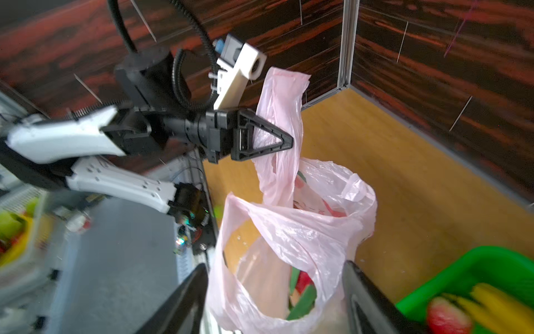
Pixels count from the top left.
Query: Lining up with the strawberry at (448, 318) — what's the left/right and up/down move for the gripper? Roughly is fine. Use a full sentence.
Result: Aiming the tool tip at the strawberry at (448, 318) without moving forward requires 0.31 meters right and 0.28 meters down.
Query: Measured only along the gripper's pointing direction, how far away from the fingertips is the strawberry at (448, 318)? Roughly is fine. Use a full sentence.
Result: The approach-axis offset between the TCP and the strawberry at (448, 318) is 0.11 meters.
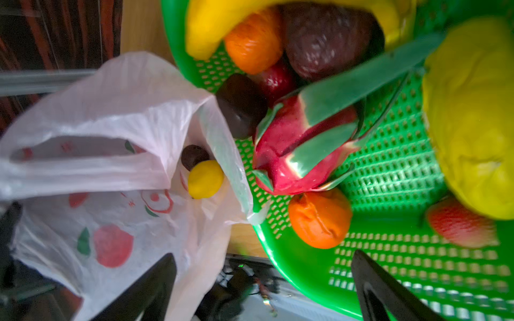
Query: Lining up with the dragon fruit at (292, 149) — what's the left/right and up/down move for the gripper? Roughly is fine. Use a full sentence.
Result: Aiming the tool tip at the dragon fruit at (292, 149) without moving forward requires 0.03 meters right and 0.03 meters up.
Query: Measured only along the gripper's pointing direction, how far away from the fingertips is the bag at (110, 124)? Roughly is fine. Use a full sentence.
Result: The approach-axis offset between the TCP and the bag at (110, 124) is 0.07 meters.
